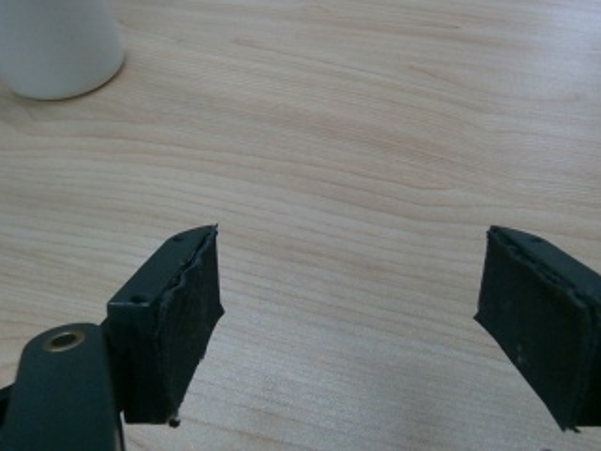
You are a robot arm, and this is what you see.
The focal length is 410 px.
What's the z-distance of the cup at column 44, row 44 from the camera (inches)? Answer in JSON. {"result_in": 8.4}
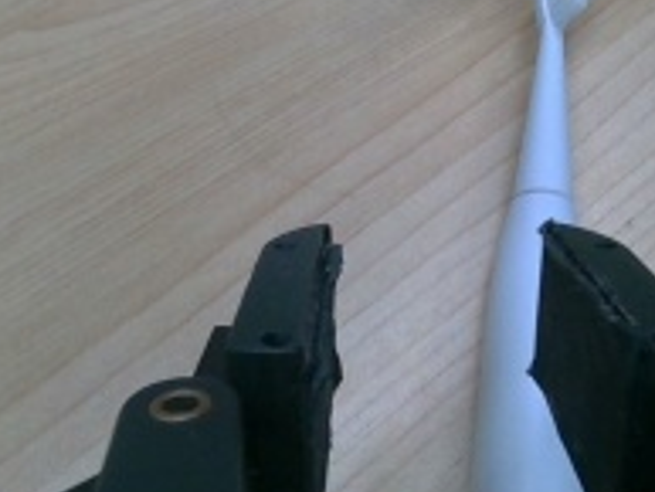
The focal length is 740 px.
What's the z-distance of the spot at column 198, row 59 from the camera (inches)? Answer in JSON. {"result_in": 9.0}
